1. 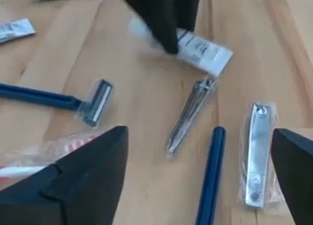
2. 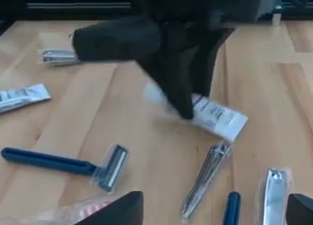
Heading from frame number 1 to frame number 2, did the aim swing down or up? up
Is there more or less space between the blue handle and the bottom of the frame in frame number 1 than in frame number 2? more
